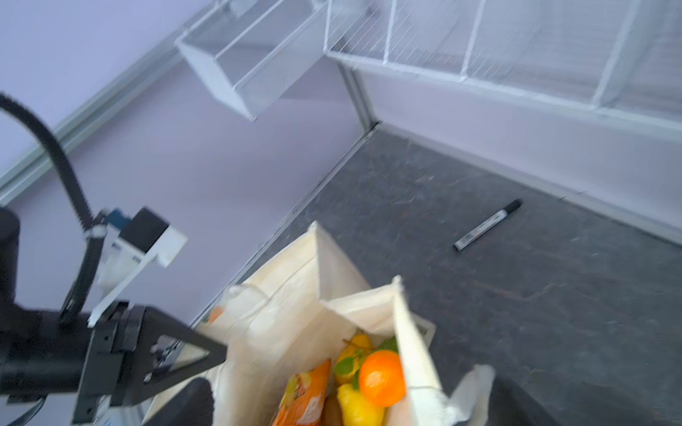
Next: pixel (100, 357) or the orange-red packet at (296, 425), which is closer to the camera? pixel (100, 357)
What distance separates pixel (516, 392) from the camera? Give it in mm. 80
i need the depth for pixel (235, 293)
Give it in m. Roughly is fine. 0.33
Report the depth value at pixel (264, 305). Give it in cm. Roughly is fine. 33
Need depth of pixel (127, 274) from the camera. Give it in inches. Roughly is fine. 11
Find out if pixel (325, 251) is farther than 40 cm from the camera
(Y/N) N
